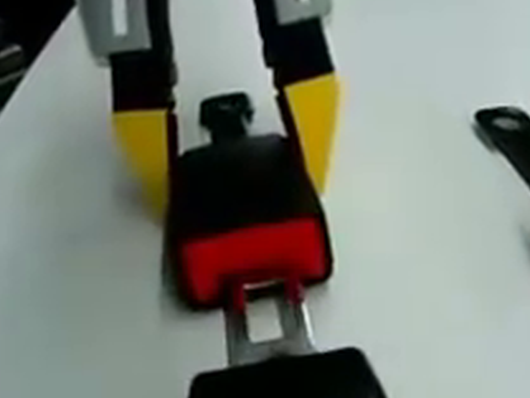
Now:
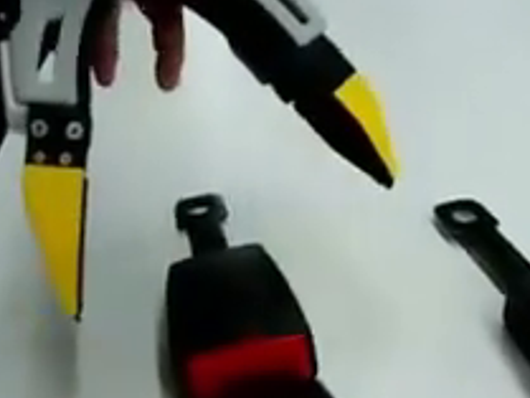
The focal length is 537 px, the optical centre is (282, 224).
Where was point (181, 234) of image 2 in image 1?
[203, 127]
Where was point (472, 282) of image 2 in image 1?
[510, 190]
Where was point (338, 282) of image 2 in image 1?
[367, 185]
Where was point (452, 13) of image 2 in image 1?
out of view
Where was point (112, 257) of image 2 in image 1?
hidden
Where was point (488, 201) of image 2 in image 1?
out of view
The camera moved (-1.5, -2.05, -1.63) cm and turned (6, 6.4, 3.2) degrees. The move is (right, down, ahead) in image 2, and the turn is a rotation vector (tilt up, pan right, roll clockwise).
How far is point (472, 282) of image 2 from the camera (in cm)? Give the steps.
Match in image 1: (510, 190)
Lens distortion: too large to triangulate
Depth by eye ≈ 23.4 cm
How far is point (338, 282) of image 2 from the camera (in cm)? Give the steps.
Match in image 1: (367, 185)
Lens distortion: small
With the camera's turn undone = (367, 185) rotated by (-6, -6.4, -3.2) degrees = (305, 239)
Disparity in y = 239 − 282 = -43 px
Pixels from centre = 239 − 224 = 15 px
Depth = (focal length × move down − pixels from centre × move ahead) / disparity = (537 × (-2.05) − 15 × (-1.63)) / (-43) = (-1100.85 − (-24.45)) / (-43) = -1076.4 / (-43) = 25.0 cm
